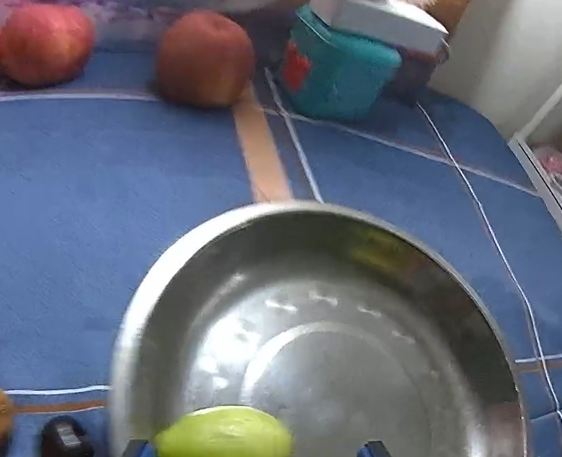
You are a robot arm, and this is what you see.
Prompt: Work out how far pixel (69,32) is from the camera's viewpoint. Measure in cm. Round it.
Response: 26 cm

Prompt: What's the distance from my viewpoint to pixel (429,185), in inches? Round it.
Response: 14 in

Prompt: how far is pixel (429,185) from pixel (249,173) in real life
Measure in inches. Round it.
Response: 7 in

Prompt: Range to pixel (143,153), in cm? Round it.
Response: 26 cm

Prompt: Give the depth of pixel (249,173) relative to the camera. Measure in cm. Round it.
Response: 27 cm

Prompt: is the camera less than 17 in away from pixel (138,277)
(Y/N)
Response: Y

